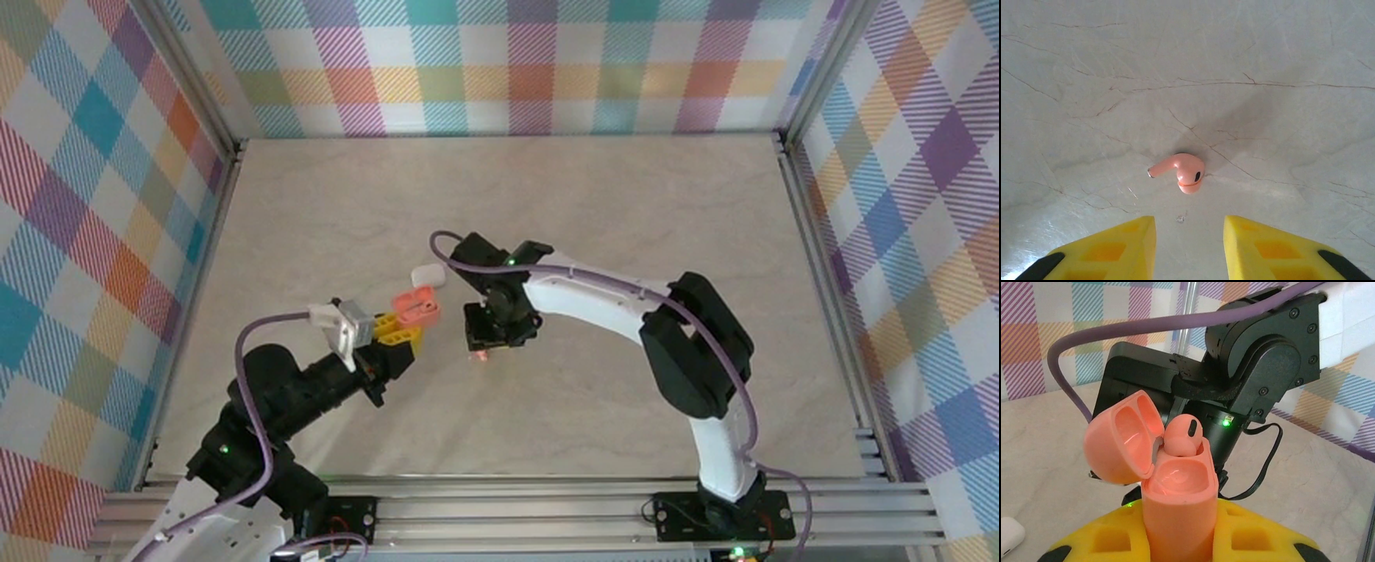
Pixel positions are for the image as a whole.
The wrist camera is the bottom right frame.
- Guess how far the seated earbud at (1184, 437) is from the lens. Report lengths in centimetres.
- 8.1cm
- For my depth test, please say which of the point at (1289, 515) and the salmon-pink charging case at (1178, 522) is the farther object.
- The point at (1289, 515)
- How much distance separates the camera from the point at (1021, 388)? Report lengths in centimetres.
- 60.5cm
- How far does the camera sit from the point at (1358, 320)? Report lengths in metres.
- 0.172m
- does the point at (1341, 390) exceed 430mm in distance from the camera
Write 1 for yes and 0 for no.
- 1
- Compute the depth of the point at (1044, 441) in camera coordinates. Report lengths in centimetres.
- 48.4cm
